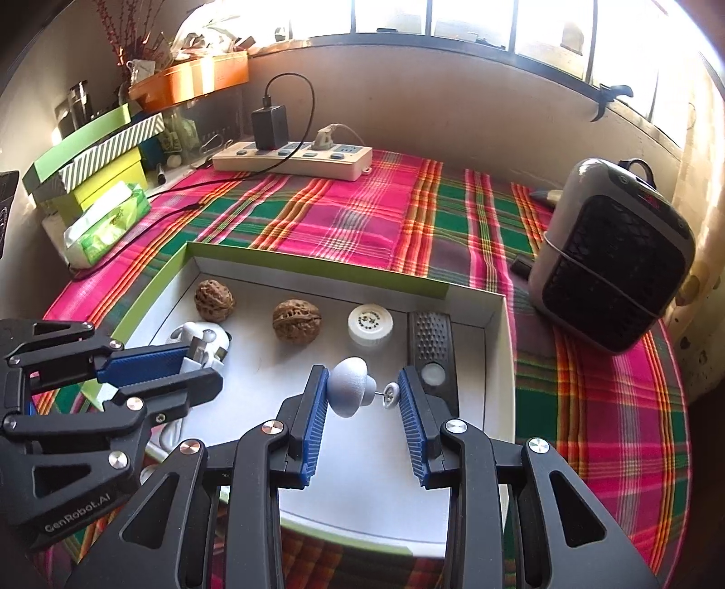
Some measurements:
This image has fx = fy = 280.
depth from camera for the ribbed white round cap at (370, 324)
16.2 centimeters
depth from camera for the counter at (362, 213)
27.6 centimeters
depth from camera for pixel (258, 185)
32.9 centimeters
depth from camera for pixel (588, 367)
16.1 centimeters
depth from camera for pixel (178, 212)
28.4 centimeters
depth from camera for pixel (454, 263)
22.8 centimeters
